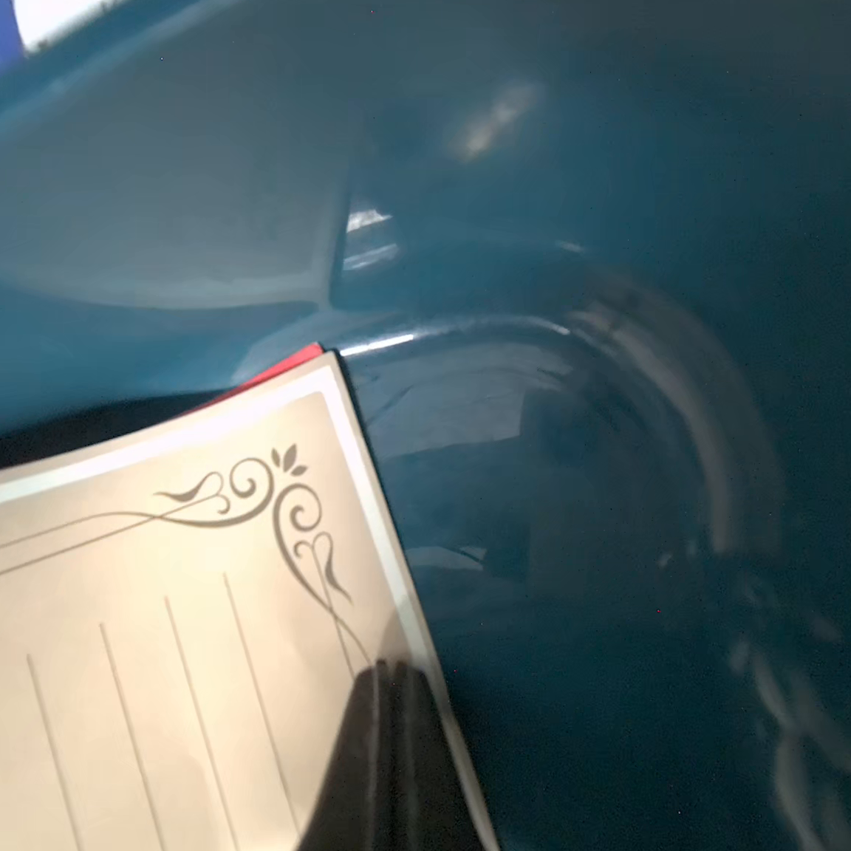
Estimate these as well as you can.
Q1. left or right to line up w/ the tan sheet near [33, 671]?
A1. Left

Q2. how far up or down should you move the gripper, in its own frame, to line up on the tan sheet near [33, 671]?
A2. Up 0.5 in

